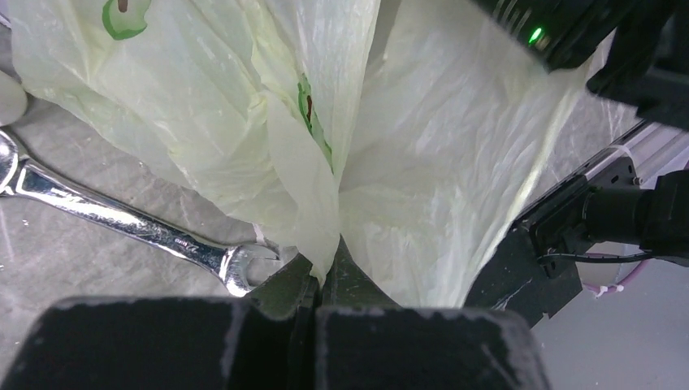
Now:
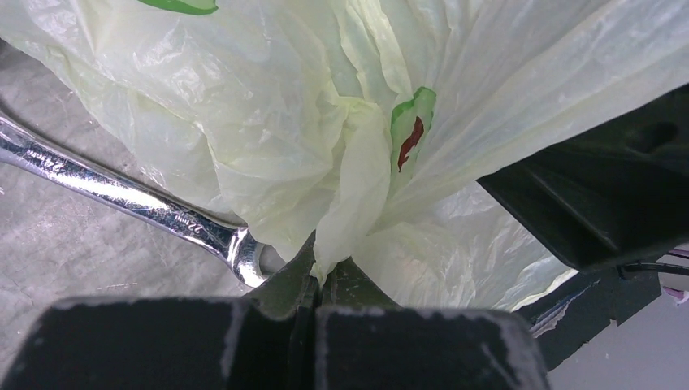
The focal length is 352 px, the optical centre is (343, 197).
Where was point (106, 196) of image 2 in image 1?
[115, 224]
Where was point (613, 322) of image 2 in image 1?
[545, 315]
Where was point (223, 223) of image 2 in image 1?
[215, 244]
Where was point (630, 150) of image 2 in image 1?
moved
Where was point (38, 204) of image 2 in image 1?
[57, 233]
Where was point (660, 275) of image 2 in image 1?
[579, 272]
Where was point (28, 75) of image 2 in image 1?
[52, 127]
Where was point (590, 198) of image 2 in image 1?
moved
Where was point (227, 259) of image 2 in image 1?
[219, 274]
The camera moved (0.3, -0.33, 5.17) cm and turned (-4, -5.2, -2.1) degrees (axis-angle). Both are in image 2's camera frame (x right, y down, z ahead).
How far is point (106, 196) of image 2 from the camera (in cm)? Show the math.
Same point in image 1: (115, 224)
Lens distortion: small
Corrected for the turn = (115, 224) rotated by (4, 5.2, 2.1) degrees = (158, 191)
Parallax in x = 158 - 106 = 52 px
Pixels from centre = 158 - 343 = -185 px
Depth = (focal length * move right - pixels from centre * move ahead) / parallax = (352 * 0.3 - (-185) * 5.17) / 52 = (105.6 - (-956.45)) / 52 = 1062.05 / 52 = 20.4 cm
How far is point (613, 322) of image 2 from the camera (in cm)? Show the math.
Same point in image 1: (545, 315)
Lens distortion: small
Corrected for the turn = (545, 315) rotated by (4, 5.2, 2.1) degrees = (580, 302)
Parallax in x = 580 - 613 = -33 px
Pixels from centre = 580 - 343 = 237 px
Depth = (focal length * move right - pixels from centre * move ahead) / parallax = (352 * 0.3 - 237 * 5.17) / (-33) = (105.6 - 1225.29) / (-33) = -1119.69 / (-33) = 33.9 cm
